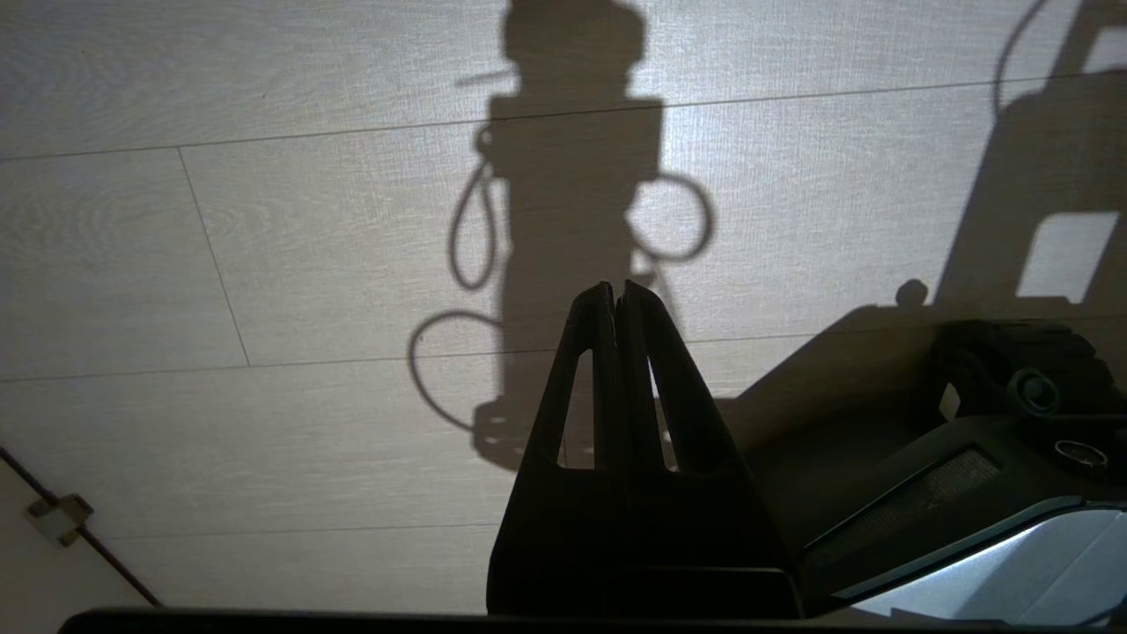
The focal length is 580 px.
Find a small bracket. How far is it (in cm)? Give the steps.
Position in the image: (60, 516)
Edges: (43, 498), (78, 531)
Size in the image = sqrt((78 - 43)^2 + (531 - 498)^2) = 48 px
Actual size: about 4.8 cm
Distance = focal length * actual size / size in the image = 580 * 4.8 / 48 = 58.0 cm
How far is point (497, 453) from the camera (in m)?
0.556
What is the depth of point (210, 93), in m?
0.434
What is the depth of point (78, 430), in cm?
57.0
